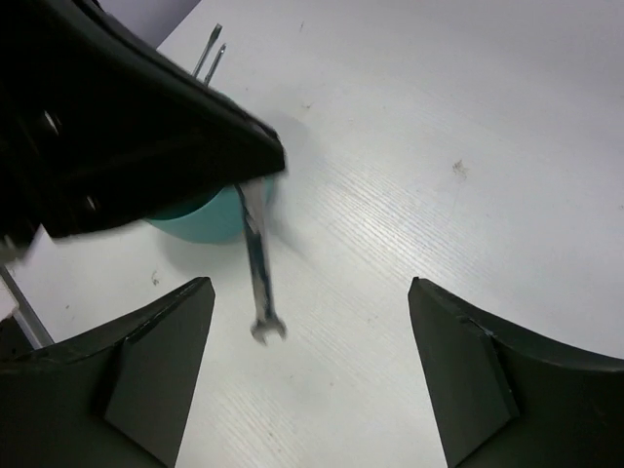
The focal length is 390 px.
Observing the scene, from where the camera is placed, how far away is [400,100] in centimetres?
43.2

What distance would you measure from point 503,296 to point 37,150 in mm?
348

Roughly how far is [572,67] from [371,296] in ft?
1.02

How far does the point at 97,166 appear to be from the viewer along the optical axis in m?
0.12

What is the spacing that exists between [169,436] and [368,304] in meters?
0.28

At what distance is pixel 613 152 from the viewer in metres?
0.35

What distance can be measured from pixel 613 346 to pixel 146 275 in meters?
0.46

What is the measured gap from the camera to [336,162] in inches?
16.87

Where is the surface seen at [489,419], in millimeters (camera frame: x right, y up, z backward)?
(39, -40, -81)

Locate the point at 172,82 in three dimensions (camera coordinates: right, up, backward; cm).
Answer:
(-4.4, 4.8, -12.3)

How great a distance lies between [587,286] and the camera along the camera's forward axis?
0.32 meters

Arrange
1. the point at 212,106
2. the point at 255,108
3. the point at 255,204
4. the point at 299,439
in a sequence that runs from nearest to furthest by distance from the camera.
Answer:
the point at 212,106 < the point at 255,204 < the point at 299,439 < the point at 255,108

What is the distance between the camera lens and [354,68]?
1.525ft

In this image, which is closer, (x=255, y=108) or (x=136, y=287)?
(x=136, y=287)

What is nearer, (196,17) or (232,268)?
(232,268)

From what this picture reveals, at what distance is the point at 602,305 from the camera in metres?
0.31

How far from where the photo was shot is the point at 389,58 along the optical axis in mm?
456
